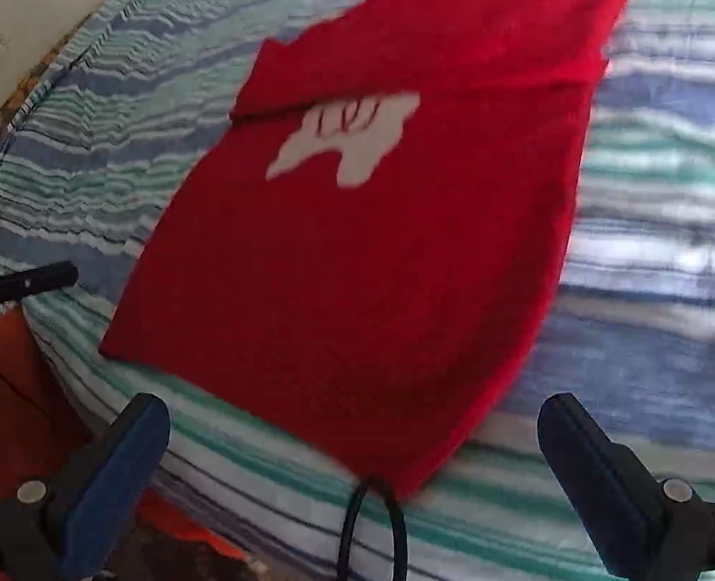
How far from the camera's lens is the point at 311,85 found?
1.283ft

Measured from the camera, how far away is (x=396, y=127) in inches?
12.03

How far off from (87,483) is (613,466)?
10.4 centimetres

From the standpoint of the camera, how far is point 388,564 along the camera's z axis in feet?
0.52

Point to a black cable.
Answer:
[373,571]

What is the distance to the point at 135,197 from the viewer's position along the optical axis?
0.47 meters

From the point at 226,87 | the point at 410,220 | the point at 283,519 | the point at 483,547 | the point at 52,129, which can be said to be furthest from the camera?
the point at 52,129

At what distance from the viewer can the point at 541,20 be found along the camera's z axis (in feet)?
0.99

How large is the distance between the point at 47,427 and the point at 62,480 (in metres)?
0.41

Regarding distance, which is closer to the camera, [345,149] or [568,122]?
[568,122]

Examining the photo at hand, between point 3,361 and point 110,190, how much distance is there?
0.28 metres

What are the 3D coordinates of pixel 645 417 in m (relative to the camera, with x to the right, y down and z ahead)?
(0.121, 0.054, 0.148)

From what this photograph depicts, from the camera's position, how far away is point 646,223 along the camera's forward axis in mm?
192

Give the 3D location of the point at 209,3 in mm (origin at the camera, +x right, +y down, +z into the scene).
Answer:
(-362, -699, 856)

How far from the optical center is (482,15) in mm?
334

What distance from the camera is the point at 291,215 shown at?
1.006 feet

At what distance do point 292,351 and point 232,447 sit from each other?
0.07 m

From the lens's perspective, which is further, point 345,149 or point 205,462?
point 345,149
